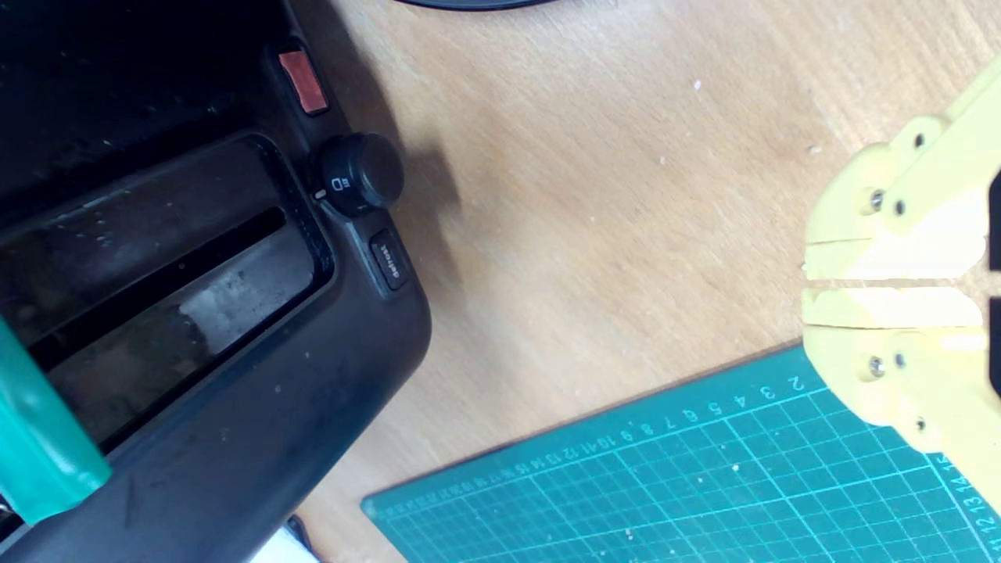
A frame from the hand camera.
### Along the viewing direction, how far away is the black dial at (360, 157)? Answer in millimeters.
The depth is 254 mm.

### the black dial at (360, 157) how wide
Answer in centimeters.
Just about 3.8 cm.

